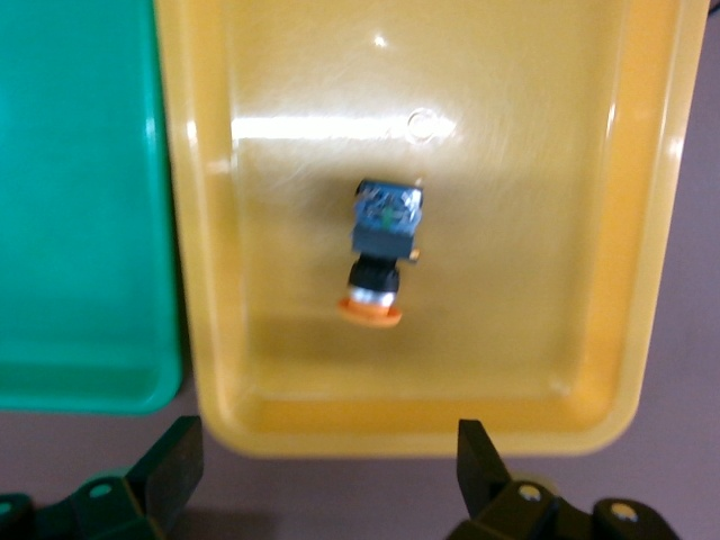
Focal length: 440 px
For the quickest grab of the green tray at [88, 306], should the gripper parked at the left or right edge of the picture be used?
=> Left.
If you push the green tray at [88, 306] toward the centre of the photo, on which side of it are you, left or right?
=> Left.
